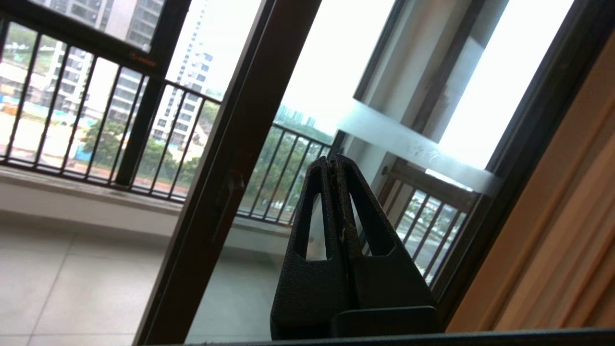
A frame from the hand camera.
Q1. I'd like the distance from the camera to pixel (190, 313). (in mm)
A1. 608 mm.

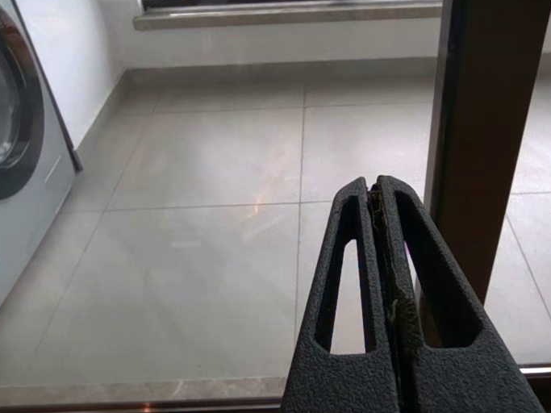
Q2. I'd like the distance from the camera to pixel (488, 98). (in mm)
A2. 491 mm.

